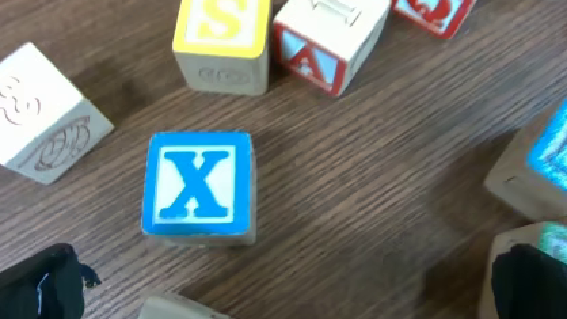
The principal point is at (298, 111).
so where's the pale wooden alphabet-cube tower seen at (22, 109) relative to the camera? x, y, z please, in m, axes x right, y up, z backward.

(-0.085, 0.001, -0.135)

